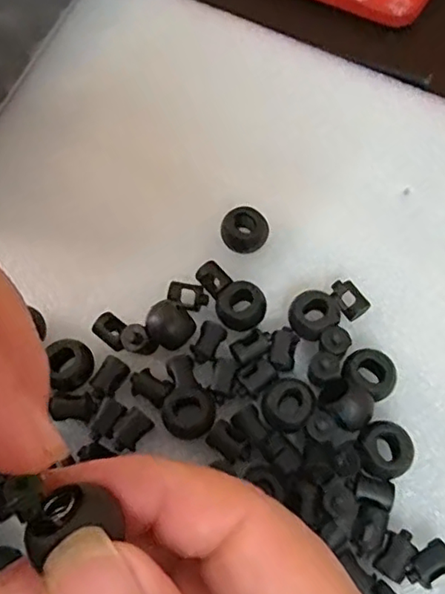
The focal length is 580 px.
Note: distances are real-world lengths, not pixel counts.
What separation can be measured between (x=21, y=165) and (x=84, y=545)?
0.189m

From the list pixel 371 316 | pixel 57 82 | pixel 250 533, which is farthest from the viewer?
pixel 57 82

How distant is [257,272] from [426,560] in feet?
0.364

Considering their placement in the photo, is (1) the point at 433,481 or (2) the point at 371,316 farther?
(2) the point at 371,316

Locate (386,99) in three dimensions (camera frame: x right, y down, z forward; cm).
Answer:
(7.2, -8.7, 25.4)

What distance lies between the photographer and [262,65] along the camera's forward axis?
0.849 ft

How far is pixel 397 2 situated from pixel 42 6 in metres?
0.167

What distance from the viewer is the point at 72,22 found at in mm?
276

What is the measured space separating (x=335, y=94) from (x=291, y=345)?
0.391 ft

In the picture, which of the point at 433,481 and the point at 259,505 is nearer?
the point at 259,505

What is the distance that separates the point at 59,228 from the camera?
9.36 inches

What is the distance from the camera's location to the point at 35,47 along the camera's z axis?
0.264 m

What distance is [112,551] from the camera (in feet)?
0.338

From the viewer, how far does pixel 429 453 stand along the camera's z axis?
19.6 cm

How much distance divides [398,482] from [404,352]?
0.046 meters

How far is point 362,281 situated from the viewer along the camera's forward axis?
0.724 feet

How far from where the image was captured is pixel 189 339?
0.207 metres

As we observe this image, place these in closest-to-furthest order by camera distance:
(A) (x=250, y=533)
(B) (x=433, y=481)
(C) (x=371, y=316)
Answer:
(A) (x=250, y=533) → (B) (x=433, y=481) → (C) (x=371, y=316)

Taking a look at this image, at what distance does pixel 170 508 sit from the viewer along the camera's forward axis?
11.7 cm

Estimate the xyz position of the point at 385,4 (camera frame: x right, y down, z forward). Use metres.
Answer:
(0.078, -0.140, 0.276)

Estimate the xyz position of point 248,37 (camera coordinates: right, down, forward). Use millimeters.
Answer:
(12, -120, 267)

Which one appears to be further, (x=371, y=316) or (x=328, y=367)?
(x=371, y=316)

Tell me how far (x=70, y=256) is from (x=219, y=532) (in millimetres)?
144
